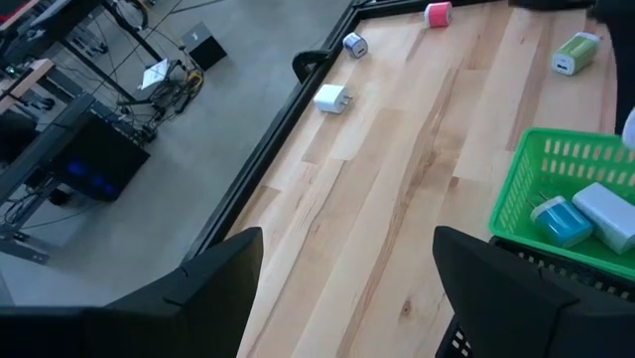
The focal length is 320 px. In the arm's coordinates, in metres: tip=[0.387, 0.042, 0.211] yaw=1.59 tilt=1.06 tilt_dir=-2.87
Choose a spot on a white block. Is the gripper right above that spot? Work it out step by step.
White block: pixel (607, 213)
Going straight down, the gripper lands at: (436, 340)
Error right in the image ≈ 0.145 m
Error up in the image ≈ 0.078 m
Image right, in the arm's axes = (cos(yaw), sin(yaw)) = (cos(1.59), sin(1.59)) = (-0.019, 1.000)
Image up, in the arm's axes = (-sin(yaw), cos(yaw)) = (-1.000, -0.019)
Move = error right × image right + error up × image up = 0.145 × (-0.019, 1.000) + 0.078 × (-1.000, -0.019) = (-0.081, 0.144) m
Goal = tip + move = (0.387, 0.042) + (-0.081, 0.144) = (0.306, 0.186) m
Length of the move = √((-0.081)² + 0.144²) = 0.165 m
Lined up (within 0.02 m)? 0.165 ≥ 0.02, so no
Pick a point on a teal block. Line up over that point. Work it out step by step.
Teal block: pixel (561, 221)
Going straight down, the gripper lands at: (436, 340)
Error right in the image ≈ 0.116 m
Error up in the image ≈ 0.082 m
Image right, in the arm's axes = (cos(yaw), sin(yaw)) = (cos(1.59), sin(1.59)) = (-0.019, 1.000)
Image up, in the arm's axes = (-sin(yaw), cos(yaw)) = (-1.000, -0.019)
Move = error right × image right + error up × image up = 0.116 × (-0.019, 1.000) + 0.082 × (-1.000, -0.019) = (-0.084, 0.114) m
Goal = tip + move = (0.387, 0.042) + (-0.084, 0.114) = (0.303, 0.156) m
Length of the move = √((-0.084)² + 0.114²) = 0.142 m
Lined up to begin with (within 0.02 m)? 0.142 ≥ 0.02, so no
